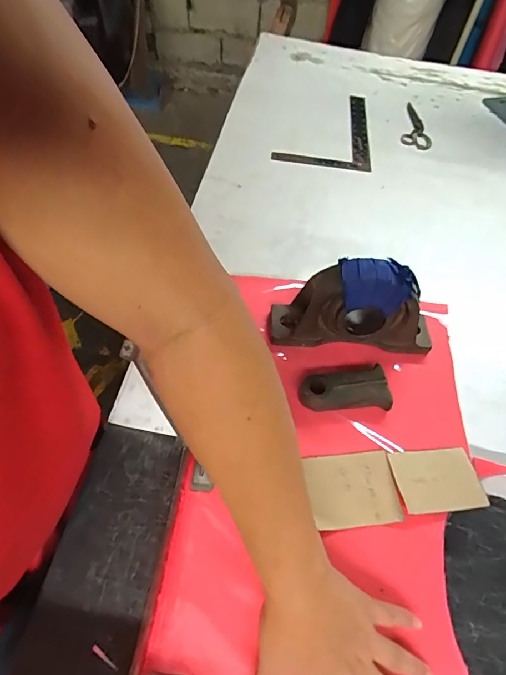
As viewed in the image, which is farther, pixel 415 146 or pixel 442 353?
pixel 415 146

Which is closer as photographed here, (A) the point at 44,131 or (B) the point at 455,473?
(A) the point at 44,131

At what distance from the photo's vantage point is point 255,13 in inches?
79.95

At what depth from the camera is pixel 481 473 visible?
0.484 meters

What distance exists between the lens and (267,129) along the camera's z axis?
3.671 ft

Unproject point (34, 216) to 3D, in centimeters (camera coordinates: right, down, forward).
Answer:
(-10.1, -5.6, 19.3)

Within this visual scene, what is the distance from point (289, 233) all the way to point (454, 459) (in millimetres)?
447

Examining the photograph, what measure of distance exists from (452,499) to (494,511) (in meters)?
0.068

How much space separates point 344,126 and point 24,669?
106.6cm

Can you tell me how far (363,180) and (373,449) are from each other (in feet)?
1.927

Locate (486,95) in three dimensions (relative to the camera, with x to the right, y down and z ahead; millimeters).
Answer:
(648, -671, 1153)

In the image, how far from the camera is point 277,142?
1.124 m

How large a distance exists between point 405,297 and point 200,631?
40.0 centimetres

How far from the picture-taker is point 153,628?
0.374 meters

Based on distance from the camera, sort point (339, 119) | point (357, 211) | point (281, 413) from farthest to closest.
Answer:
point (339, 119) > point (357, 211) > point (281, 413)

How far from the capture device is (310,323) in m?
0.535

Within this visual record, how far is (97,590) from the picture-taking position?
412mm

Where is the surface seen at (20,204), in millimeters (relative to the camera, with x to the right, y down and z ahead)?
(-105, -60, 188)

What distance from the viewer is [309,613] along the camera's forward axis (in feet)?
1.045

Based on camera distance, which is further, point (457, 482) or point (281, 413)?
point (457, 482)

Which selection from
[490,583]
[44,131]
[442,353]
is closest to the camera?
[44,131]

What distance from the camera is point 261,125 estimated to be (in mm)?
1128

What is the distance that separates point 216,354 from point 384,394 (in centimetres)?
31.4
